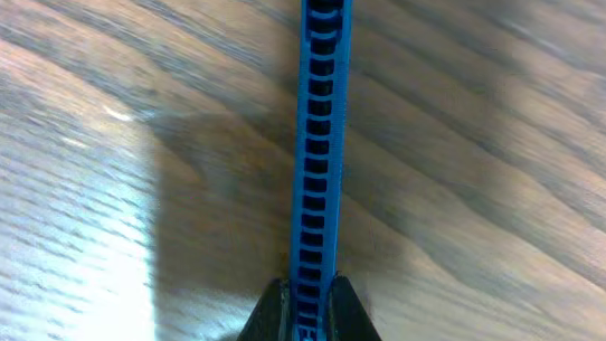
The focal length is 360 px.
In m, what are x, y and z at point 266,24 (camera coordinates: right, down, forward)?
(-0.009, -0.037, 0.092)

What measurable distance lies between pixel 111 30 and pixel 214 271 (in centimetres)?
6.7

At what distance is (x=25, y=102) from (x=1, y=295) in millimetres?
51

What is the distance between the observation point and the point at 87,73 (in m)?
0.088

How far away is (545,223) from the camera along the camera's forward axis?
0.113 metres

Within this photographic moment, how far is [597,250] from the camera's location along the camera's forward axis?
11.8 centimetres

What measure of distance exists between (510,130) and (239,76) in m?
0.079

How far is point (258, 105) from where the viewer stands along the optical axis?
0.095 meters

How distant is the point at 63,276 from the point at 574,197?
0.151 metres

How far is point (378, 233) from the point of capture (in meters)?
0.106

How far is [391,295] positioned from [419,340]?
0.061ft

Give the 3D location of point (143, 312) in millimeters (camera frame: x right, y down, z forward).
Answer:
(-44, 39, 99)

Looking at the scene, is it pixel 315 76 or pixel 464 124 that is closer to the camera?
pixel 315 76

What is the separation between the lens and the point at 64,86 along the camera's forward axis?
88 millimetres

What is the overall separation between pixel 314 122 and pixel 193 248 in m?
0.048

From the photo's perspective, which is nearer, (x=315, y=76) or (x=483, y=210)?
(x=315, y=76)

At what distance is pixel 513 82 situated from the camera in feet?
0.342

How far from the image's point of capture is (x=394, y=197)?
10.5 centimetres

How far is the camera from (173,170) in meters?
0.095

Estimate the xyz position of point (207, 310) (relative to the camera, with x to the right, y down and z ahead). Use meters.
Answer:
(-0.027, 0.039, 0.102)
